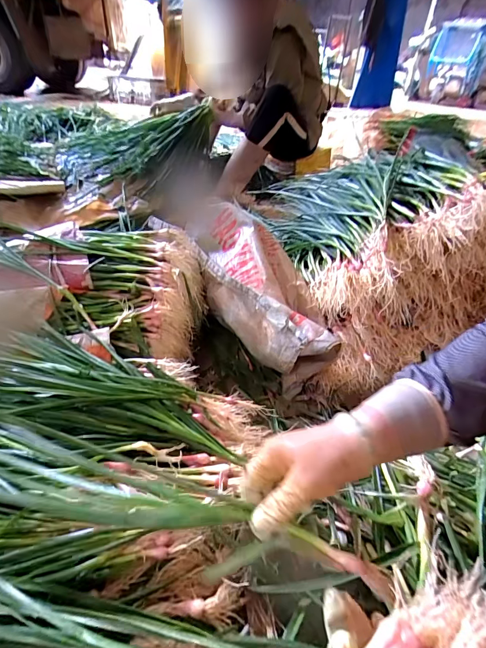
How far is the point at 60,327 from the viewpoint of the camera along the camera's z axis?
0.606 meters

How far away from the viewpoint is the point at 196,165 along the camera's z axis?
1.707 meters

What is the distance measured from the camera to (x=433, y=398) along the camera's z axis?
0.305 m

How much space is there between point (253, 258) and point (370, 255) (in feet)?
0.748

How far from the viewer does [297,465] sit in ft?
0.919

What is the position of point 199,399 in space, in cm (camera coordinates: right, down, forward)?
(-6.6, 11.4, 53.7)

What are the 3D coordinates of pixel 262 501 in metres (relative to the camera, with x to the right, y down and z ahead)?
(0.016, 0.145, 0.289)

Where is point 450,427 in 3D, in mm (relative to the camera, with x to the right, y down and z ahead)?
(180, 90, 308)

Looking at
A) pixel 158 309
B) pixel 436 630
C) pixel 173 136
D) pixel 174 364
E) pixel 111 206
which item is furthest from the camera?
pixel 173 136

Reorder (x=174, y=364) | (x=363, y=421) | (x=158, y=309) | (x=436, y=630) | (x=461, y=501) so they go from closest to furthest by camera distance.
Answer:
1. (x=436, y=630)
2. (x=363, y=421)
3. (x=461, y=501)
4. (x=174, y=364)
5. (x=158, y=309)

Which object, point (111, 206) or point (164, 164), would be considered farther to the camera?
point (164, 164)

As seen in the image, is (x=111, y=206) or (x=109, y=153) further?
(x=109, y=153)

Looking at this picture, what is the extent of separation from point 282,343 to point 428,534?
13.18 inches

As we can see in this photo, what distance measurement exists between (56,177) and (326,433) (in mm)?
1585

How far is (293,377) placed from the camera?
26.11 inches

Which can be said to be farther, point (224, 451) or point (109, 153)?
point (109, 153)

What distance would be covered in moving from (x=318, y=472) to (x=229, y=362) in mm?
535

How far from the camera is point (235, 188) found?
1590 millimetres

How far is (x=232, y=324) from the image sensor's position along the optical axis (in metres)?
0.673

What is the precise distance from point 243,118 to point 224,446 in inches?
63.95

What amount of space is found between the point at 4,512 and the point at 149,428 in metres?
0.181

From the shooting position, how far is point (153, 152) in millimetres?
1466

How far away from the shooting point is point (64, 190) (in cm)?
145.3
